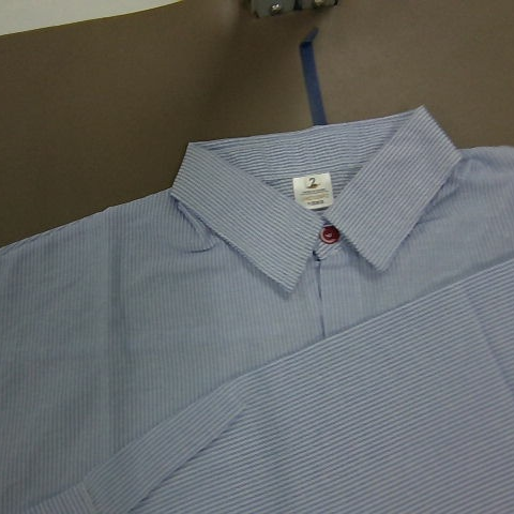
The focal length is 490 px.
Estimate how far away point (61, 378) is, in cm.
30.9
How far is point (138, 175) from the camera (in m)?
0.350
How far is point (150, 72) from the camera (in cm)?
37.5
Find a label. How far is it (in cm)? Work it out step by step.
Position in the image: (313, 193)
Edges: (295, 194), (331, 189)
Apparent size = sqrt((331 - 295)**2 + (194 - 189)**2) = 36 px
Real size ~ 2.5 cm
Depth = focal length * real size / apparent size = 490 * 2.5 / 36 = 34.0 cm
